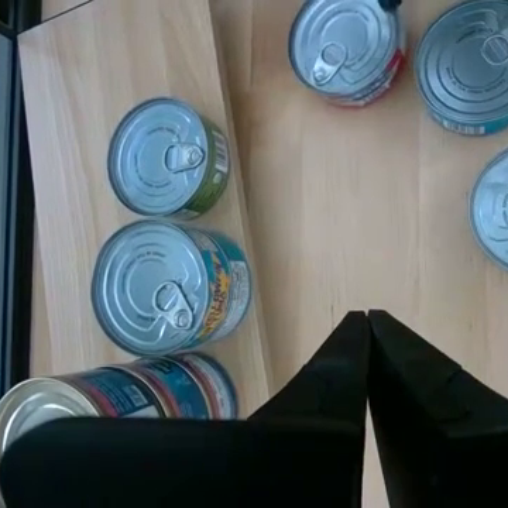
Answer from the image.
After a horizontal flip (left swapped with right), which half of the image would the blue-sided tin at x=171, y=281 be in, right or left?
right
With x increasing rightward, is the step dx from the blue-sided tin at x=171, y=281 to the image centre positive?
yes
